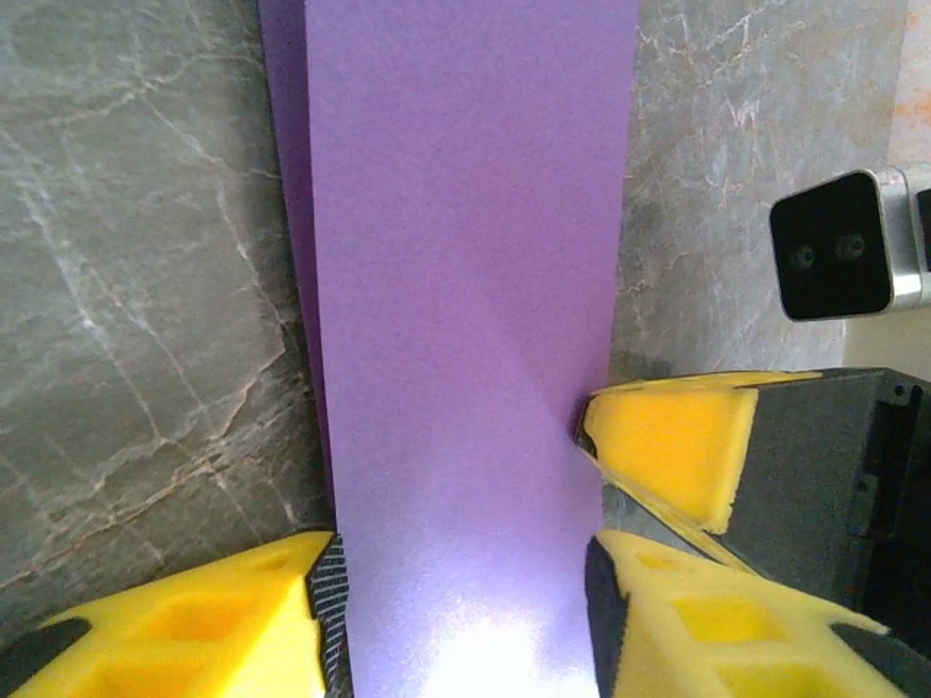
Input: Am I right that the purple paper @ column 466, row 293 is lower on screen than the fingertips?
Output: No.
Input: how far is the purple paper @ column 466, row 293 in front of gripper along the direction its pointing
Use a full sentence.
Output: Depth-wise, along the approach, the purple paper @ column 466, row 293 lies in front of the fingers by 38 millimetres.
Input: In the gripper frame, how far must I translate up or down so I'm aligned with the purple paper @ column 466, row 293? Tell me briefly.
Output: Shift 33 millimetres up.
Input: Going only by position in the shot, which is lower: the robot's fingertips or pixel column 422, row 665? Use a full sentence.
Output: In the shot, pixel column 422, row 665 appears lower than the robot's fingertips.
